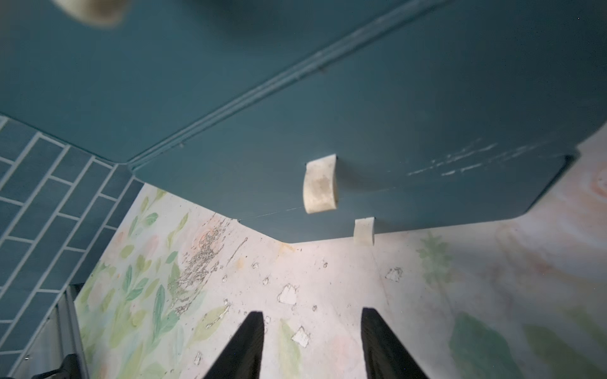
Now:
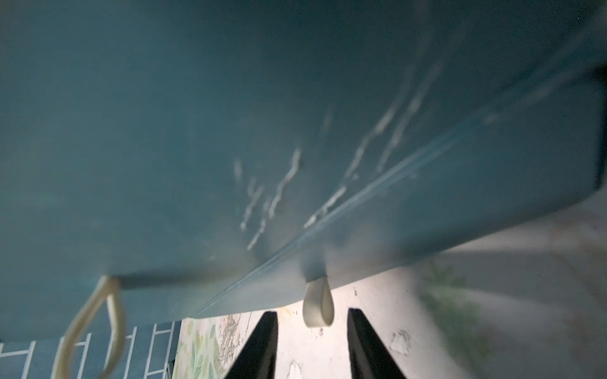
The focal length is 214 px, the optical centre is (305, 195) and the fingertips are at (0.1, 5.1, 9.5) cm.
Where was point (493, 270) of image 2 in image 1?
[464, 241]
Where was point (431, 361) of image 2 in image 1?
[413, 285]
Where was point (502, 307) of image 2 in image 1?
[464, 259]
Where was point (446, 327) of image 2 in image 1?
[428, 267]
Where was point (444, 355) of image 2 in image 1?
[423, 282]
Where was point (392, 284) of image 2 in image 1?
[397, 240]
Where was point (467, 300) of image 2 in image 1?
[445, 254]
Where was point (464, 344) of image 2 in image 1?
[436, 276]
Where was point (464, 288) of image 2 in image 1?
[446, 248]
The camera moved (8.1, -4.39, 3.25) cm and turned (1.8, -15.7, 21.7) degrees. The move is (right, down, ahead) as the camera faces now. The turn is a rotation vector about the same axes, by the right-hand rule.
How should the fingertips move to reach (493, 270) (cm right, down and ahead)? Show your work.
Match in image 1: (464, 241)
Lens distortion: small
With the camera's turn undone = (464, 241) rotated by (-1.8, 15.7, -21.7) degrees = (592, 168)
Shift in y = 168 - 270 = -102 px
Pixels from centre = 168 - 195 = -27 px
Depth = (focal length · move down - pixels from centre · move ahead) / shift = (214 · (-4.39) - (-27) · 3.25) / (-102) = (-939.46 - (-87.75)) / (-102) = -851.71 / (-102) = 8.4 cm
Right of the camera ≈ 7.5 cm
Down from the camera ≈ 2.7 cm
Offset = (right, down, depth) - fingertips = (7.5, 2.7, 8.4) - (0.1, 5.1, 9.5) = (7.4, -2.4, -1.1) cm
Between the fingers? no
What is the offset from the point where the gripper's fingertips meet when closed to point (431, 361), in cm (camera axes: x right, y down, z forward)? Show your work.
Match in image 1: (413, 285)
Lens distortion: small
With the camera's turn undone = (413, 285) rotated by (-1.8, 15.7, -21.7) degrees = (539, 244)
Shift in y = 244 - 361 = -117 px
Pixels from centre = 244 - 195 = 49 px
Depth = (focal length · move down - pixels from centre · move ahead) / shift = (214 · (-4.39) - 49 · 3.25) / (-117) = (-939.46 - 159.25) / (-117) = -1098.71 / (-117) = 9.4 cm
Right of the camera ≈ 5.5 cm
Down from the camera ≈ 6.8 cm
Offset = (right, down, depth) - fingertips = (5.5, 6.8, 9.4) - (0.1, 5.1, 9.5) = (5.4, 1.7, -0.1) cm
Between the fingers? no
